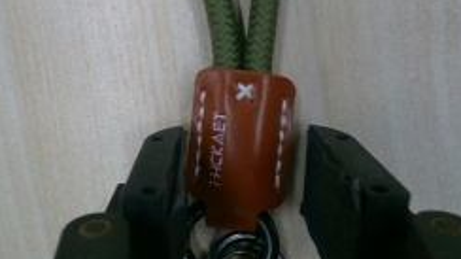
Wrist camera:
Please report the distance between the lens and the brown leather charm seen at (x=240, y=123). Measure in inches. ~3.3 in
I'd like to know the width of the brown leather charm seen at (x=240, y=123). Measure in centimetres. ~2.2 cm
